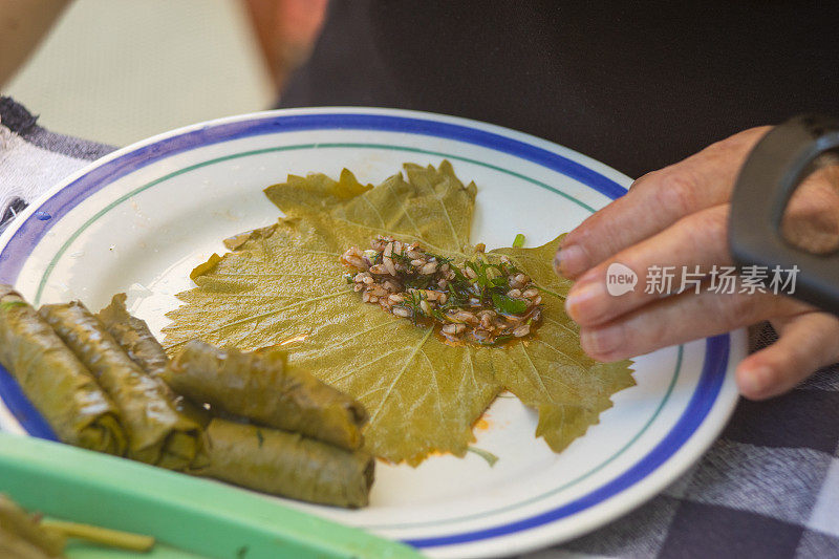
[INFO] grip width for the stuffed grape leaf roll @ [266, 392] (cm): 2.2
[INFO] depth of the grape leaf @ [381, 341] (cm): 40.4
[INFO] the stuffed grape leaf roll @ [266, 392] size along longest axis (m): 0.059
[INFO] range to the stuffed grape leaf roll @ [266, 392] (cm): 34.1
